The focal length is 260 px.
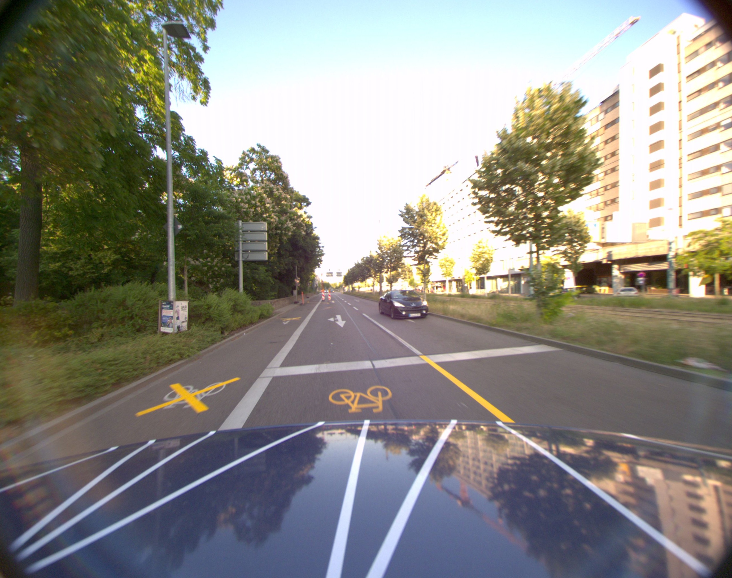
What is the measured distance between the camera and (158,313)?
706cm

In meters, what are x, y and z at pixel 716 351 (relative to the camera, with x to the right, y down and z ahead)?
(5.86, 1.00, 4.31)

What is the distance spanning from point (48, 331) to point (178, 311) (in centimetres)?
250

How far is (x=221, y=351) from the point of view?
24.0ft

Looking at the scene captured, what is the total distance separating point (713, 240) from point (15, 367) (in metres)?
38.7

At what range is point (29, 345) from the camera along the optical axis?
5591 mm

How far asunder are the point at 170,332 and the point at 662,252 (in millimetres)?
44602

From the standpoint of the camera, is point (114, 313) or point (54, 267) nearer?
point (114, 313)

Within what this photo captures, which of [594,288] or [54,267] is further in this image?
[594,288]

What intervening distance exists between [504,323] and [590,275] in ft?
190

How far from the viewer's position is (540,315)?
26.2ft

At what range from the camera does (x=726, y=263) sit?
68.8 feet

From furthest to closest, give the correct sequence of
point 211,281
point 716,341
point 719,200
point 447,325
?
1. point 719,200
2. point 211,281
3. point 447,325
4. point 716,341

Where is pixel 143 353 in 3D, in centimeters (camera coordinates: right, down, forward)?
(-469, 130, 538)

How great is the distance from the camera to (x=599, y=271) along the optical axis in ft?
139

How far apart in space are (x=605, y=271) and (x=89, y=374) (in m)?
57.2

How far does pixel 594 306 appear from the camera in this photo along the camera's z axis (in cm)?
1616

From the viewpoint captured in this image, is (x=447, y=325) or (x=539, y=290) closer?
(x=539, y=290)

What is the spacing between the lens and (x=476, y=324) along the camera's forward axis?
30.8 ft

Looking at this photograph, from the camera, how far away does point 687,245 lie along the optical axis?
22634 mm

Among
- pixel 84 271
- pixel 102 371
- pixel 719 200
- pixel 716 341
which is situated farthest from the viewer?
pixel 719 200

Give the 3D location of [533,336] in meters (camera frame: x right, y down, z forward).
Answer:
(4.64, 1.25, 7.19)

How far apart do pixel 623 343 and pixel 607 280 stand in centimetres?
4815
